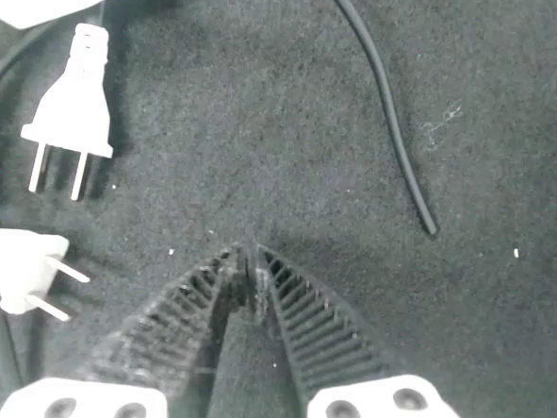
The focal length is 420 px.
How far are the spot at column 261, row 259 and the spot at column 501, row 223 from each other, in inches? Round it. About 3 in
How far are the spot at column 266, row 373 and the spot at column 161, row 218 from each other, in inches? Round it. About 2 in
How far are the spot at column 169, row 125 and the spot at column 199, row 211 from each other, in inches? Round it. About 1 in
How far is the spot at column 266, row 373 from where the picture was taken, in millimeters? About 129 mm
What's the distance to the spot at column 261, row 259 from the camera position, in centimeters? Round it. About 12 cm
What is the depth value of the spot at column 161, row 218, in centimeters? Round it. About 13 cm
